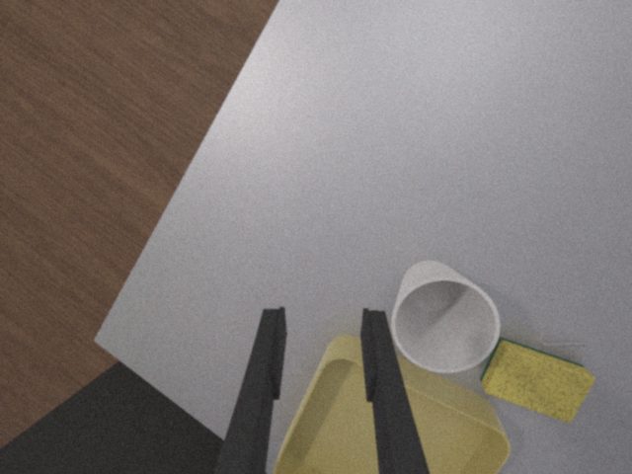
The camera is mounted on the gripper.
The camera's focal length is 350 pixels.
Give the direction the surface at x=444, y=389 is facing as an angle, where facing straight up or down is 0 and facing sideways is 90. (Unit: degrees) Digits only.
90

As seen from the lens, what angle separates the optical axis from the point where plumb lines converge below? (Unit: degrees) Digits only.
16

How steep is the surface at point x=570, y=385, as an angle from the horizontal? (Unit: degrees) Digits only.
0

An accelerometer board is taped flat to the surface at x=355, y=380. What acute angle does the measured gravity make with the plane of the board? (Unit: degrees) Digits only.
90

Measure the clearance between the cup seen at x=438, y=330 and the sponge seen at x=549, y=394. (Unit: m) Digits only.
0.058

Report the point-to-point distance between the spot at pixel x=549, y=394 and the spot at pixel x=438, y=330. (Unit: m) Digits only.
0.131

